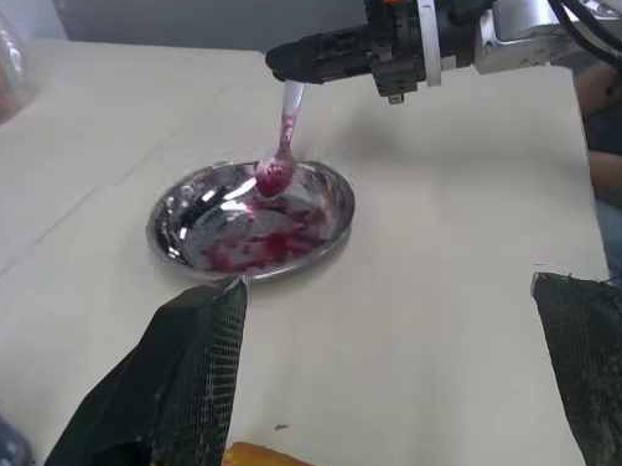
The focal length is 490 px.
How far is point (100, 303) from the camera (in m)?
0.305
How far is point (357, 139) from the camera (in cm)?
44.6
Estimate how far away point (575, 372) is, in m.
0.086
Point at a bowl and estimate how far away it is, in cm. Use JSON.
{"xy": [212, 227], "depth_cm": 35.0}
